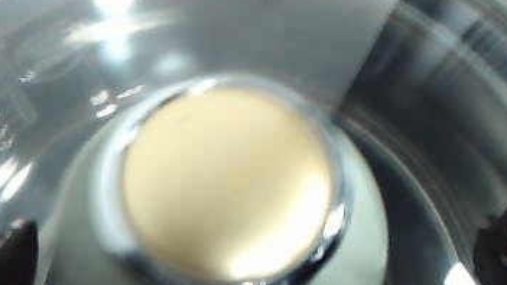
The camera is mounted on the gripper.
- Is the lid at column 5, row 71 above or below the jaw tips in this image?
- above
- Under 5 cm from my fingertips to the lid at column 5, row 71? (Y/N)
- N
